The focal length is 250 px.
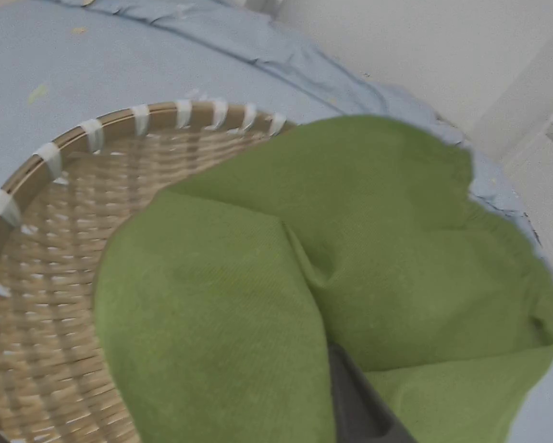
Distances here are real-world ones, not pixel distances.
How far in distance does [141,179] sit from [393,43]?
1.577 meters

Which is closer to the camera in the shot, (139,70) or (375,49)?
(139,70)

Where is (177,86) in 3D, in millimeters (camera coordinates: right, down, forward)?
(-138, -180, 303)

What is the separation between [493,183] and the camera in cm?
60.7

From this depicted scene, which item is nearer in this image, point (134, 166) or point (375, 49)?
point (134, 166)

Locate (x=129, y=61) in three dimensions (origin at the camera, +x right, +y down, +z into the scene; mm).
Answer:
(-221, -227, 299)

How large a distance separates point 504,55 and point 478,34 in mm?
252

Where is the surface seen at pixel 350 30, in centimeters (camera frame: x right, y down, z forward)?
(38.3, -106.9, 112.5)

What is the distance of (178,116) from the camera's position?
138 millimetres

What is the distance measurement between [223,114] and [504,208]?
942mm

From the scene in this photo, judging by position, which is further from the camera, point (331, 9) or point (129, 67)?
point (331, 9)

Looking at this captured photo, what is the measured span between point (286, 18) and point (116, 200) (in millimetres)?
1497

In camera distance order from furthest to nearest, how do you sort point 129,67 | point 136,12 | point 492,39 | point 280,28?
point 492,39, point 280,28, point 136,12, point 129,67

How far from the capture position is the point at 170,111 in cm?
13.3

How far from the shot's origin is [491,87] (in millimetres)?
1144

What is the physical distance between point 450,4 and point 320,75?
128.5 cm

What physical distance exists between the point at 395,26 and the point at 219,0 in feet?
3.681

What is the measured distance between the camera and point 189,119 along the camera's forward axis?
145 mm

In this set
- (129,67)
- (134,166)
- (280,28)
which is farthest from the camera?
(280,28)

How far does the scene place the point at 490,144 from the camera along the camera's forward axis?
1212 millimetres

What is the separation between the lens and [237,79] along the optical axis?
0.388m

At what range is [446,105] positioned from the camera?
1319 millimetres

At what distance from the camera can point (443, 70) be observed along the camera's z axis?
1163mm
